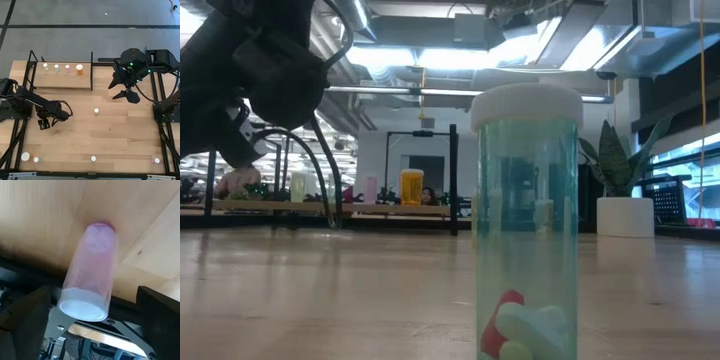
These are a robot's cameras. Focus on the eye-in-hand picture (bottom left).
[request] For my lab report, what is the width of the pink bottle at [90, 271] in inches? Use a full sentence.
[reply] Width-wise, the pink bottle at [90, 271] comes in at 1.0 in.
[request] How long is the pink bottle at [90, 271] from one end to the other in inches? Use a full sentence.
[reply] The real-world length of the pink bottle at [90, 271] comes to approximately 2.5 in.
